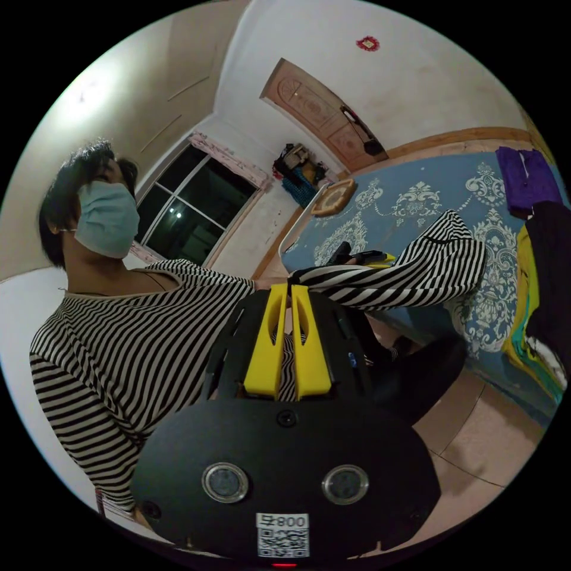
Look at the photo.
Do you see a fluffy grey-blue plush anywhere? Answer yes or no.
No.
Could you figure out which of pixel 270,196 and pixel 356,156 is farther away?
pixel 270,196
